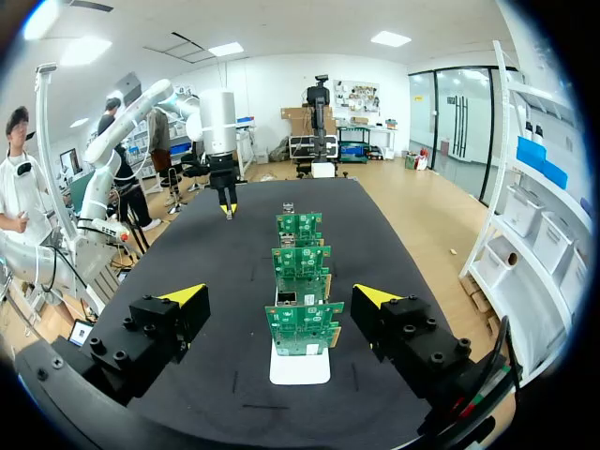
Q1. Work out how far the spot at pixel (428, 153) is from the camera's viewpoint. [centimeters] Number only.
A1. 346.0

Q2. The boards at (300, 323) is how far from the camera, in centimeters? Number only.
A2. 16.0

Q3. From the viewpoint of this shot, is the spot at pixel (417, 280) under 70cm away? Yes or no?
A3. yes

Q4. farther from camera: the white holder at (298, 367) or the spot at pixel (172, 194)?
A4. spot at pixel (172, 194)

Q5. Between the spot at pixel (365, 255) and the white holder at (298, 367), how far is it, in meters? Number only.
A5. 0.273

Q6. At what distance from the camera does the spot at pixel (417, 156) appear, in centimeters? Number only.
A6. 325.4

